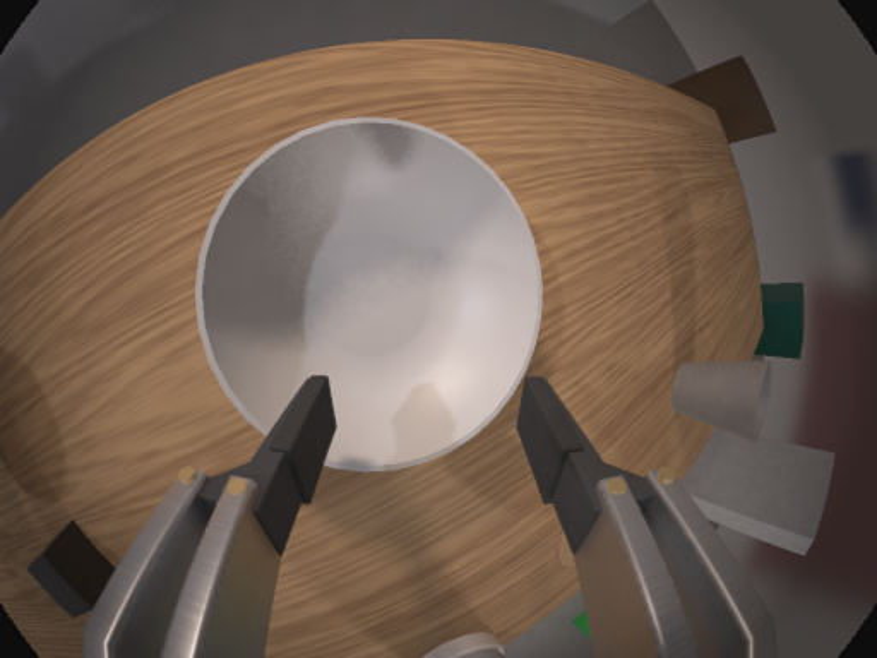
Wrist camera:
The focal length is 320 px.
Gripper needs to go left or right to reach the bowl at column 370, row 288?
left

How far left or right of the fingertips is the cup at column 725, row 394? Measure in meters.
right: 0.295 meters

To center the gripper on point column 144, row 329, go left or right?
left

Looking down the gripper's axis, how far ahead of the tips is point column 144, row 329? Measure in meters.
0.024 meters

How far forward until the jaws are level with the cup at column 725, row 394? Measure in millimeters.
87 millimeters

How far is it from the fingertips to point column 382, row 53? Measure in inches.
8.6 inches

